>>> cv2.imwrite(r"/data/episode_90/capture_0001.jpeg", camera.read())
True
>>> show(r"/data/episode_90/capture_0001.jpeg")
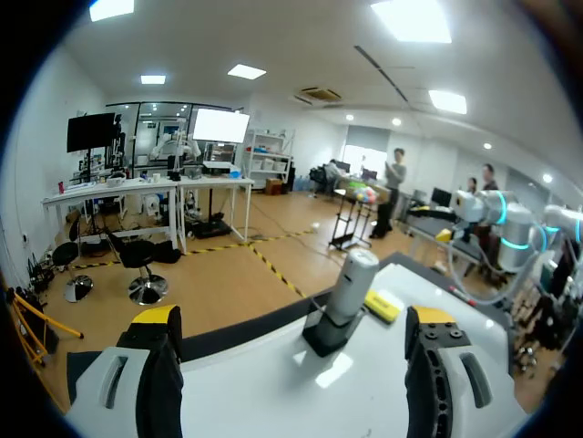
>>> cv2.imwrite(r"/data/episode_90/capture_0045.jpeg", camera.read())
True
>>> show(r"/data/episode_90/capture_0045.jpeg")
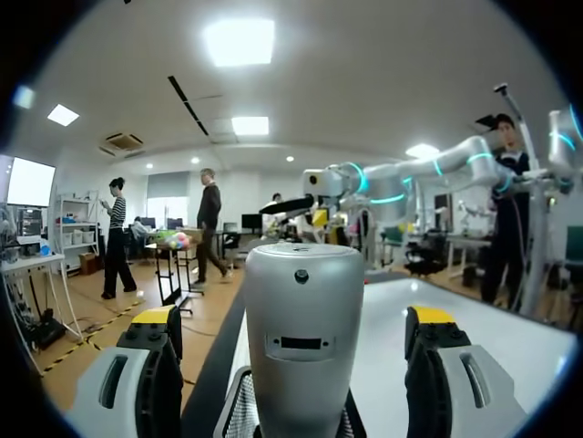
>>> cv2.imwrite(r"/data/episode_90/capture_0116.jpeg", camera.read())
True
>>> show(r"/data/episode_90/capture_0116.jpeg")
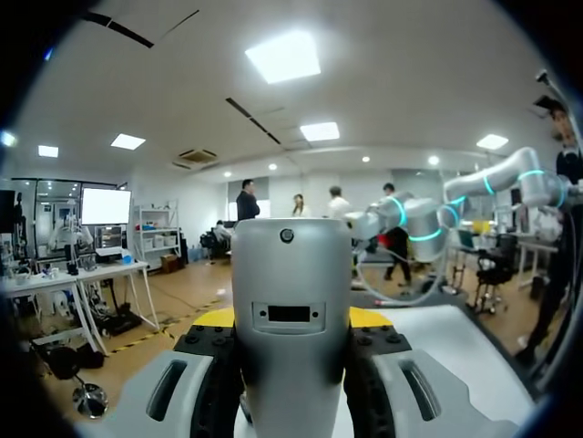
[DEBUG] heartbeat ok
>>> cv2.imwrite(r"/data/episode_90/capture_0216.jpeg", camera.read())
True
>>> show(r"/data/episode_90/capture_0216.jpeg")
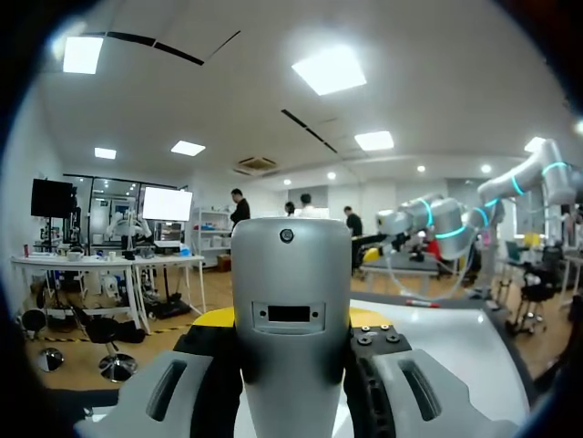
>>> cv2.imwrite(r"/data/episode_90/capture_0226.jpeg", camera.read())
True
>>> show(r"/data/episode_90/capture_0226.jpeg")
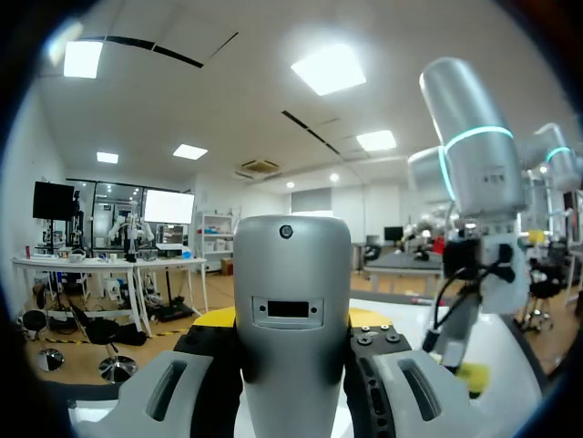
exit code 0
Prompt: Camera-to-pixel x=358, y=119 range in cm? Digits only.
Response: 241

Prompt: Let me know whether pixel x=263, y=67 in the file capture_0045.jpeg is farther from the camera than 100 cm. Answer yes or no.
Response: yes

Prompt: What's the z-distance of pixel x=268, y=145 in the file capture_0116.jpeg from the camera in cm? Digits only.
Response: 368

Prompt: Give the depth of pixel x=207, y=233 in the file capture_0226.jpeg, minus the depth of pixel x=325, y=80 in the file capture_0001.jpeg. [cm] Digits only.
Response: 161

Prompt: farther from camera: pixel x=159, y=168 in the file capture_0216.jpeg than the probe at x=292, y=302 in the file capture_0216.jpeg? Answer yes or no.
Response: yes

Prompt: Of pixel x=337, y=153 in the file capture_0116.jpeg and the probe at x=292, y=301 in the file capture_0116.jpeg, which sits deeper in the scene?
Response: pixel x=337, y=153 in the file capture_0116.jpeg

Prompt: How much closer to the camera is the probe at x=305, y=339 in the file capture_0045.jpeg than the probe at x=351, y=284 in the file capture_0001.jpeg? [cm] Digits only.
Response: 19

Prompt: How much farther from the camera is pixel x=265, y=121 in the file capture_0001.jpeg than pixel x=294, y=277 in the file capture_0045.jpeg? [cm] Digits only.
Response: 436

